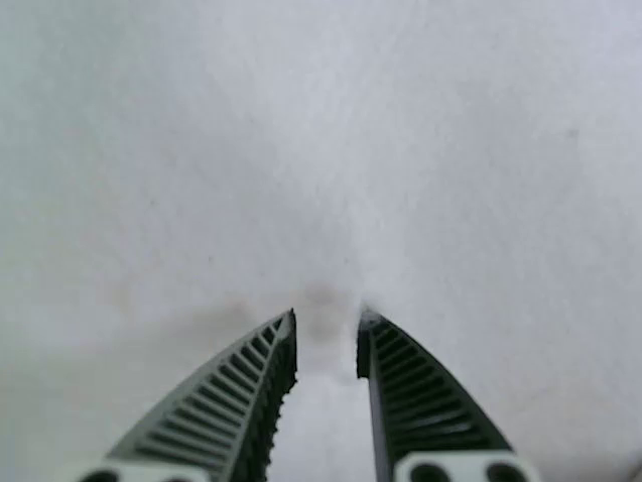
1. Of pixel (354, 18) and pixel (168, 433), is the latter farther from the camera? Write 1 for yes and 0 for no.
0
